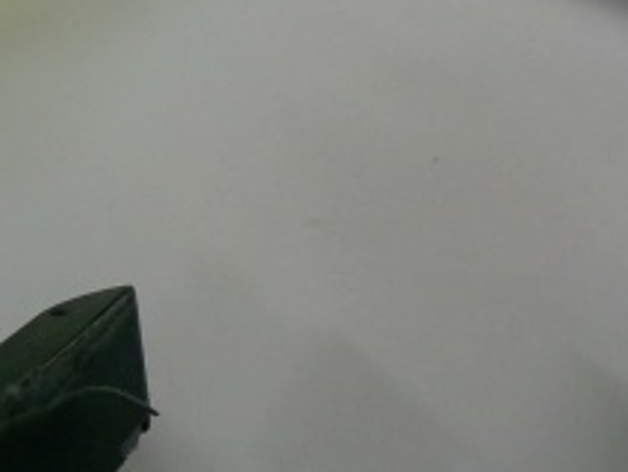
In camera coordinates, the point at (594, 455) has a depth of 0.109 m.
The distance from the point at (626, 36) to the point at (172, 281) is 0.125 m.
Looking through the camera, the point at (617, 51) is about 0.154 m away.
